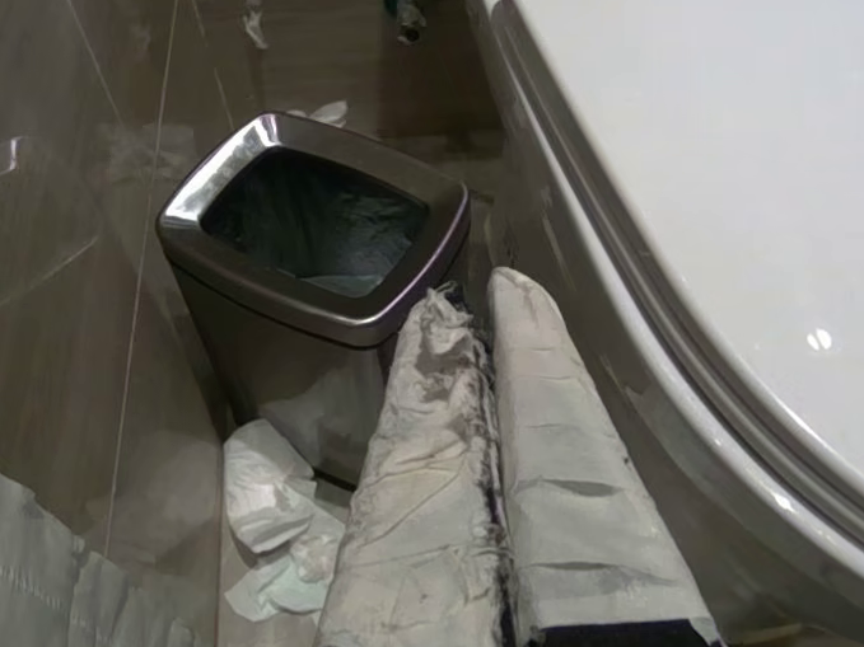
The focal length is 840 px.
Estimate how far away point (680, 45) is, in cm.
49.0
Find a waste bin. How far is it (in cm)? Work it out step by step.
Pixel: (314, 225)
Edge pixels: (230, 401), (366, 139)
Size in the image = √((366 − 230)² + (401 − 139)²) = 295 px
Physical size ≈ 27.6 cm
Distance from the camera = focal length × physical size / size in the image = 840 × 27.6 / 295 = 78.6 cm
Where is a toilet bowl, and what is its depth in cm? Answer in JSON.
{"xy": [851, 89], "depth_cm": 46.1}
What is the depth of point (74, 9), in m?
0.55
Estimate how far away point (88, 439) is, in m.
0.51
